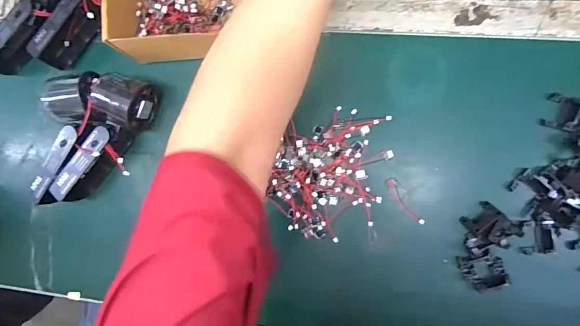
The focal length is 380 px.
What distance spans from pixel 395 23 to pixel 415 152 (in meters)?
0.145

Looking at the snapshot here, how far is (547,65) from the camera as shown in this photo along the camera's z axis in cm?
40.5

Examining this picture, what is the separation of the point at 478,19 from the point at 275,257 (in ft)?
1.126

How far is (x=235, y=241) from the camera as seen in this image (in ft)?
0.777

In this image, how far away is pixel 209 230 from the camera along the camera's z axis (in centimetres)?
22.5

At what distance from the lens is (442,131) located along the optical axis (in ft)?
1.367

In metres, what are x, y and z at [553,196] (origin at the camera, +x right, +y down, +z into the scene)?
(0.267, 0.034, 0.384)

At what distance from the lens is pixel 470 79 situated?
41.3cm

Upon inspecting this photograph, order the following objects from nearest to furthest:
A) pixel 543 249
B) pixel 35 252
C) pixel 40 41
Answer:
pixel 543 249
pixel 40 41
pixel 35 252

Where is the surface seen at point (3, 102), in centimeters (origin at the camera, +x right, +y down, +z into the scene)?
(-38.1, -8.1, 50.4)

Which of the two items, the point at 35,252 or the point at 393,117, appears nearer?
the point at 393,117

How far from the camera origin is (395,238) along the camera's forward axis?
1.389ft

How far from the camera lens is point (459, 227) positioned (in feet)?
1.359

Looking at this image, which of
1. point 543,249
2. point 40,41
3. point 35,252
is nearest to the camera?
point 543,249

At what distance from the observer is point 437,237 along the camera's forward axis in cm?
41.7

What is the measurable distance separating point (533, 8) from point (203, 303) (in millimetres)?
435

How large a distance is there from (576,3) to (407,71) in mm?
183

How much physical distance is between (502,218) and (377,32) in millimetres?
239

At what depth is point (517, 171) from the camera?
1.339 feet

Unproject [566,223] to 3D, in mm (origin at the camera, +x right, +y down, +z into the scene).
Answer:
(281, 62, 385)

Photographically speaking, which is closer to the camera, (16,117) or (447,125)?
(447,125)

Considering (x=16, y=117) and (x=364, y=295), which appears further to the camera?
(x=16, y=117)

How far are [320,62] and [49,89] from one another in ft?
1.037
